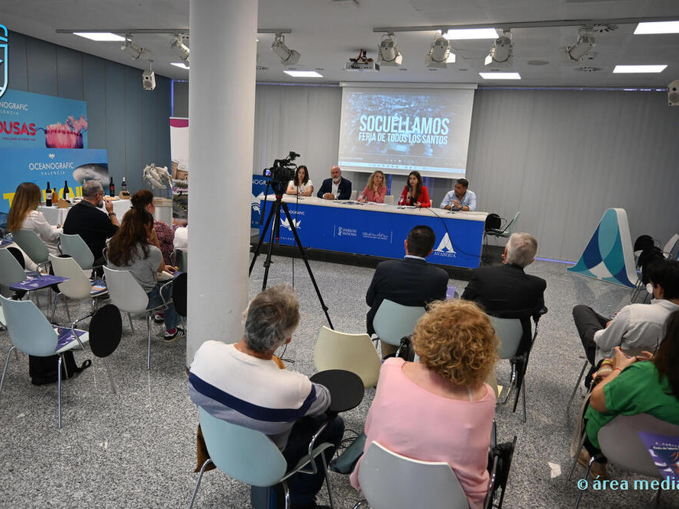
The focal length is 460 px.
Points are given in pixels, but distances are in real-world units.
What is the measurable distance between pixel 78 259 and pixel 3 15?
13.0 feet

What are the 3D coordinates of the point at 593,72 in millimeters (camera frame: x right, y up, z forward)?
(3778, 2724, 7009)

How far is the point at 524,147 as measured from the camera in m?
8.99

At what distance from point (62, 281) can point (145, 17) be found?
12.2 feet

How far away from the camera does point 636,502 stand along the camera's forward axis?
246cm

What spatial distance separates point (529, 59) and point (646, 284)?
10.9 ft

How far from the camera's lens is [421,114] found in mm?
9308

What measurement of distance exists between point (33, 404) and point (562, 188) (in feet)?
29.3

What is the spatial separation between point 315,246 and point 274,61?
10.7ft

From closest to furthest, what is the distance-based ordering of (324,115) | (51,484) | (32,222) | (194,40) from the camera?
1. (51,484)
2. (194,40)
3. (32,222)
4. (324,115)

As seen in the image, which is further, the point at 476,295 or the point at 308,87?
the point at 308,87

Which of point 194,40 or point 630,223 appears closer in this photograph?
point 194,40

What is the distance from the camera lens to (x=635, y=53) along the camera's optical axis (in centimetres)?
573

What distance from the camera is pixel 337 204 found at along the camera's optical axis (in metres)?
7.09

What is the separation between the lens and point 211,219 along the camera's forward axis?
3.15m

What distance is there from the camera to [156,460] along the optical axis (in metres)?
2.46

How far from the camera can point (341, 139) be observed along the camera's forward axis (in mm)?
9922

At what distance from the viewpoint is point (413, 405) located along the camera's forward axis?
154 cm

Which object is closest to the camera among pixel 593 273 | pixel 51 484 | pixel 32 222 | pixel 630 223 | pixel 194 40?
pixel 51 484

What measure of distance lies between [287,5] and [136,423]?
412 cm

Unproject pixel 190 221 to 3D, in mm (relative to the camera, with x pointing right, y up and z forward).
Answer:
(-1053, 232, 3214)

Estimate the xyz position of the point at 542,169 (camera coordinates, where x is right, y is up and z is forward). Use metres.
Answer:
(3.89, 1.64, 8.97)

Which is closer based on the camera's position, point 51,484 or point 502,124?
point 51,484
